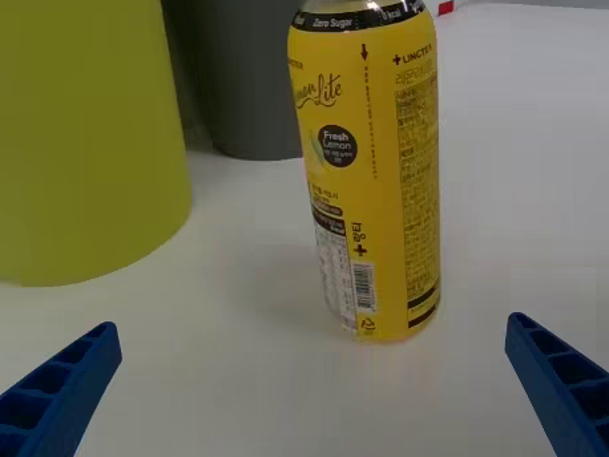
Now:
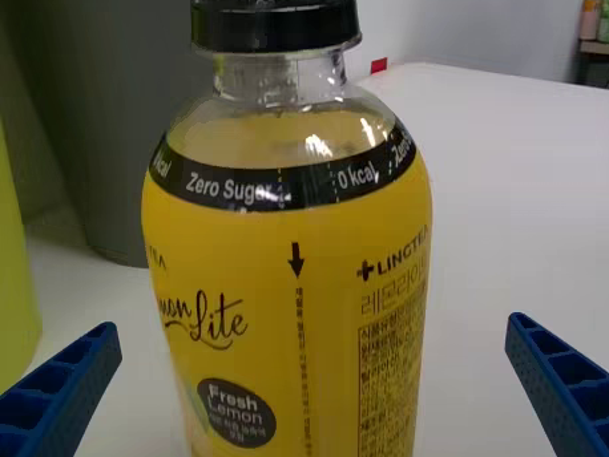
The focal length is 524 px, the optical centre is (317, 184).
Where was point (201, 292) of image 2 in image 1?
[320, 75]
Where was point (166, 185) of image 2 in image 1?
[302, 27]
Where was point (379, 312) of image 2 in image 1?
[405, 85]
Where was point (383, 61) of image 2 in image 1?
[450, 4]
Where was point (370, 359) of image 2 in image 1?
[402, 111]
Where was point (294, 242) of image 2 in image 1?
[363, 43]
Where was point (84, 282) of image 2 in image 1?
[216, 170]
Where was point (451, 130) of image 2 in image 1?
[507, 57]
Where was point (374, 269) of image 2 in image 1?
[401, 59]
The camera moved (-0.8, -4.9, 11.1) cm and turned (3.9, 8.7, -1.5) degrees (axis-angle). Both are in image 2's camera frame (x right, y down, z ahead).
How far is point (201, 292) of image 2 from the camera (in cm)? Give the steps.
Same point in image 1: (320, 75)
Lens distortion: small
Without the rotation = (320, 75) rotated by (-3.9, -8.7, 1.5) degrees = (243, 110)
Disparity in y = 110 - 292 = -182 px
Pixels from centre = 110 - 184 = -74 px
Depth = (focal length × move down - pixels from centre × move ahead) / disparity = (524 × (-4.9) - (-74) × 11.1) / (-182) = (-2567.6 - (-821.4)) / (-182) = -1746.2 / (-182) = 9.6 cm
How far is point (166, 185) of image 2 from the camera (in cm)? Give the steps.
Same point in image 1: (302, 27)
Lens distortion: small
Without the rotation = (302, 27) rotated by (-3.9, -8.7, 1.5) degrees = (226, 62)
Disparity in y = 62 - 185 = -123 px
Pixels from centre = 62 - 184 = -122 px
Depth = (focal length × move down - pixels from centre × move ahead) / disparity = (524 × (-4.9) - (-122) × 11.1) / (-123) = (-2567.6 - (-1354.2)) / (-123) = -1213.4 / (-123) = 9.9 cm
